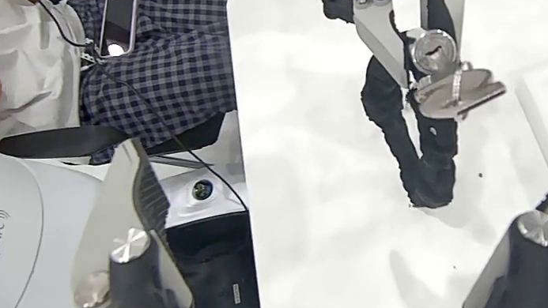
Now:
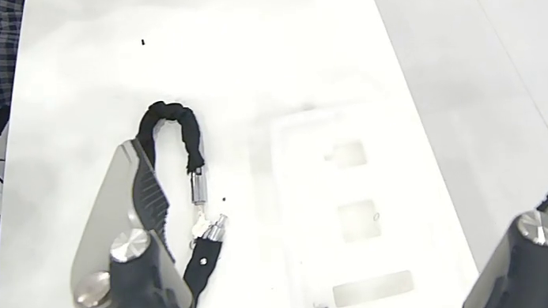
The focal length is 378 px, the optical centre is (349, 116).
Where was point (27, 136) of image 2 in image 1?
[259, 132]
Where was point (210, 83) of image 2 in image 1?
hidden
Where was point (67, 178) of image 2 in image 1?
[307, 169]
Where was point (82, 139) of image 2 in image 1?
[313, 128]
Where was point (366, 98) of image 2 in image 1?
out of view
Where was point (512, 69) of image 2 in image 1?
out of view
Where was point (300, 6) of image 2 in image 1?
out of view
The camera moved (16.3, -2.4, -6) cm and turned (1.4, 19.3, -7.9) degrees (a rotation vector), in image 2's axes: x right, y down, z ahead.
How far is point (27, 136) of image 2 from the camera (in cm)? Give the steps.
Same point in image 1: (259, 132)
Lens distortion: too large to triangulate
Depth by eye ≈ 52.6 cm
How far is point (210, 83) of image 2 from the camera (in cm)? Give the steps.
Same point in image 1: hidden, so can't triangulate
Depth by eye ≈ 58.5 cm
